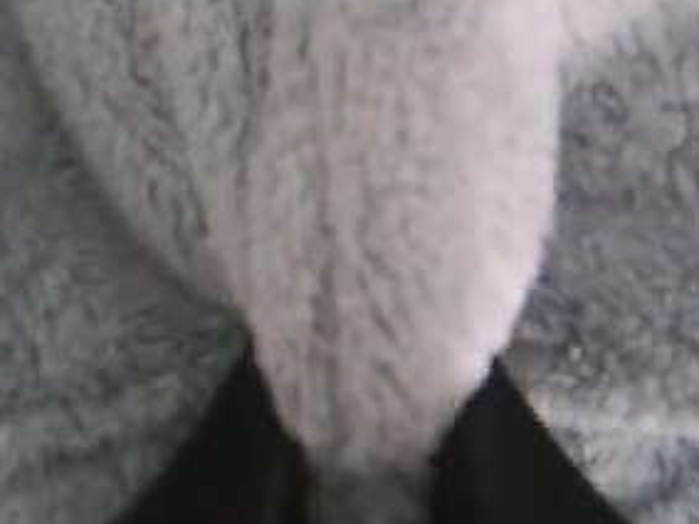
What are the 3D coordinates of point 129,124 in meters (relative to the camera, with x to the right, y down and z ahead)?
(-0.021, -0.013, 0.117)

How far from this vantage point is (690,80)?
0.115m

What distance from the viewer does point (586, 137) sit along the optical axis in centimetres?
11.7

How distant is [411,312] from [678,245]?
0.032 metres

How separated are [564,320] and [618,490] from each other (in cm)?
2.0

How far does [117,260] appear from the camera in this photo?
12.3 centimetres

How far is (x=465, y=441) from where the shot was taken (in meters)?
0.095

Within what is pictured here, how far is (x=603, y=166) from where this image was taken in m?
0.119

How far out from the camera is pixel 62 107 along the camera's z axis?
0.392 feet

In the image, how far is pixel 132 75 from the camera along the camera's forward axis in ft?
0.378

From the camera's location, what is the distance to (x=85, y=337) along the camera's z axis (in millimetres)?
122

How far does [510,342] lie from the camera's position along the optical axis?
4.78 inches

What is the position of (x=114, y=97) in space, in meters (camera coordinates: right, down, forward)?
(-0.023, -0.016, 0.117)

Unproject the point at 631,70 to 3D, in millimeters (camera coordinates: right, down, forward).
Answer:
(27, -18, 115)

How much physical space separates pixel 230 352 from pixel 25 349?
20mm

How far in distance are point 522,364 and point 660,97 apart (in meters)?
0.029

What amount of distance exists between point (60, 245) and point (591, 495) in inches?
2.32
